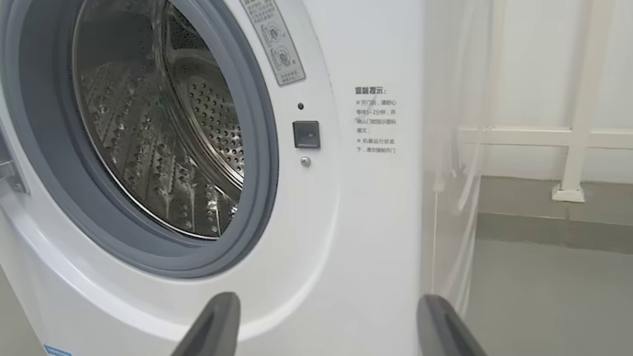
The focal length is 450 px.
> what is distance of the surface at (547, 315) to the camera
0.822 meters
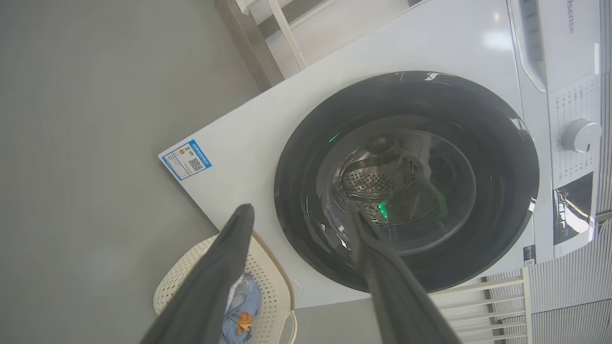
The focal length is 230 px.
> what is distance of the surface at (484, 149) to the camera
0.400 meters
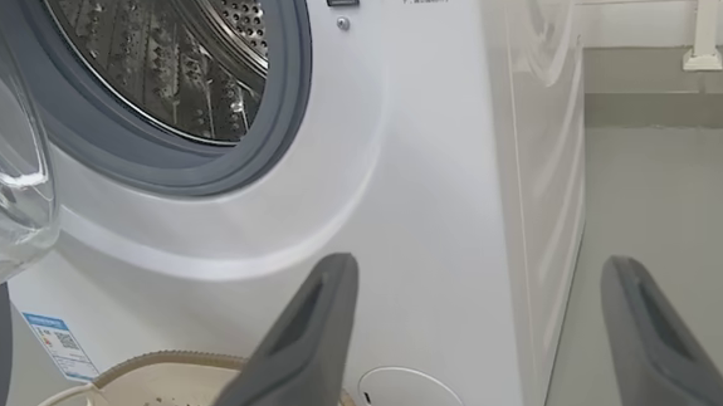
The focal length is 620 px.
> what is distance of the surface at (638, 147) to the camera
1.058 meters
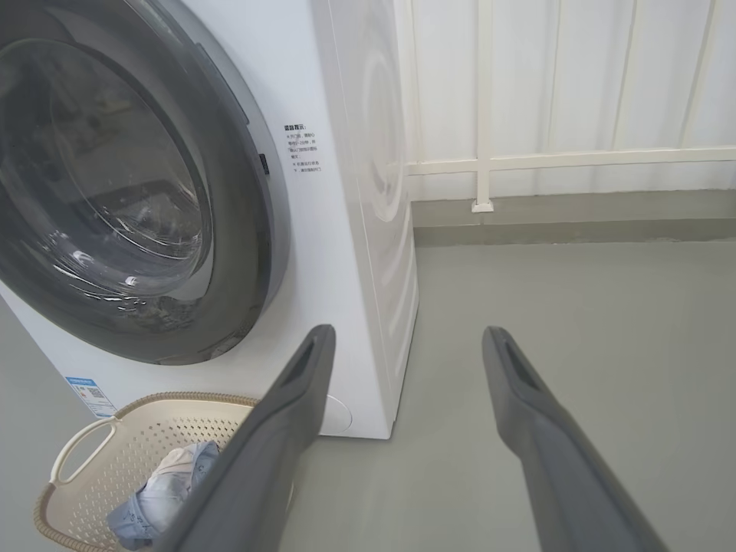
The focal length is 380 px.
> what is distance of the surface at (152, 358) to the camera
0.539 meters
